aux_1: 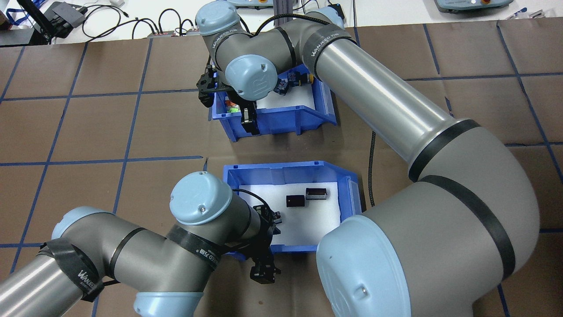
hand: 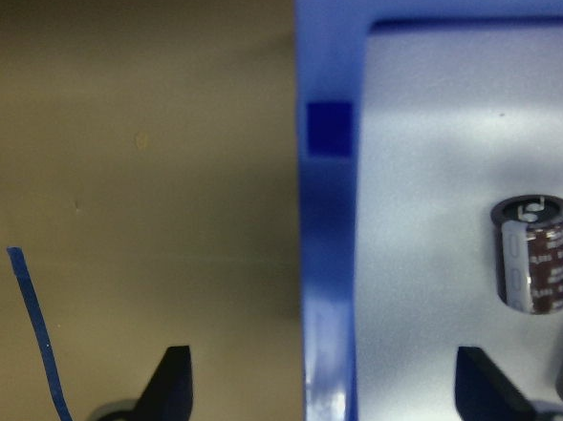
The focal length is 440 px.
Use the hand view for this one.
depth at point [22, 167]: 24 cm.
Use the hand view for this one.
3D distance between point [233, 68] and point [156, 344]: 18 cm.
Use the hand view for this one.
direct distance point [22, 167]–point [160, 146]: 8 cm.
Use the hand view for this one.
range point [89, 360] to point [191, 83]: 19 cm.
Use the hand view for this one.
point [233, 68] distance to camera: 20 cm.
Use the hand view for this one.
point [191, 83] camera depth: 21 cm.
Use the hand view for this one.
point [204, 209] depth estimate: 24 cm.
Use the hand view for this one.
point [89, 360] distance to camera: 29 cm.
